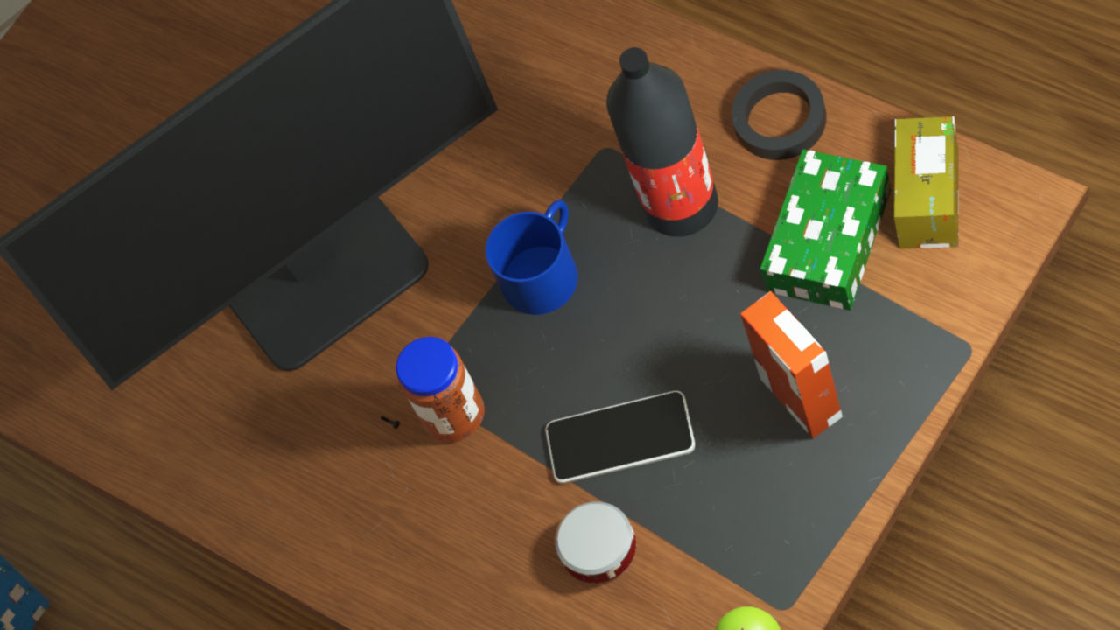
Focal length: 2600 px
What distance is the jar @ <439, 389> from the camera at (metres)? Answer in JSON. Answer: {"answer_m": 2.83}
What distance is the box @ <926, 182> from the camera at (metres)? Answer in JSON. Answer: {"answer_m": 2.89}
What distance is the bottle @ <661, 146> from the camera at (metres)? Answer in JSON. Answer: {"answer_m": 2.83}
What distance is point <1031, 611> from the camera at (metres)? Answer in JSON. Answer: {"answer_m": 3.49}
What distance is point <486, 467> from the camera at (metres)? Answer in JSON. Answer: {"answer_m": 2.92}
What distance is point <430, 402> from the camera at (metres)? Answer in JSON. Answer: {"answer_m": 2.85}
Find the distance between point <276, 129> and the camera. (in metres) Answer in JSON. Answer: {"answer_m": 2.82}
